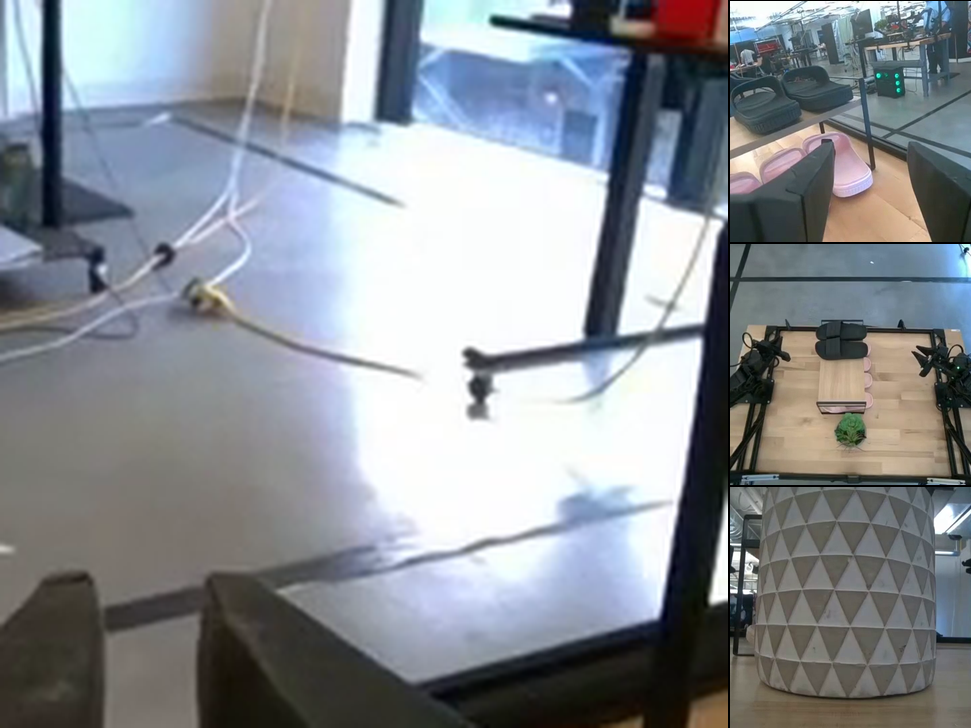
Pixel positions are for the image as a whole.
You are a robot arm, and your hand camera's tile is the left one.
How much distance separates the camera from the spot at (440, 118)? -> About 547.1 cm from the camera.
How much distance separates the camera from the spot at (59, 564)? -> About 210.6 cm from the camera.
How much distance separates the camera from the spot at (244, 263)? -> About 379.2 cm from the camera.
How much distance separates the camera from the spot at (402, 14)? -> About 547.0 cm from the camera.
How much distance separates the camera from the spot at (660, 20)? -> About 267.5 cm from the camera.
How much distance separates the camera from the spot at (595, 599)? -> About 224.8 cm from the camera.
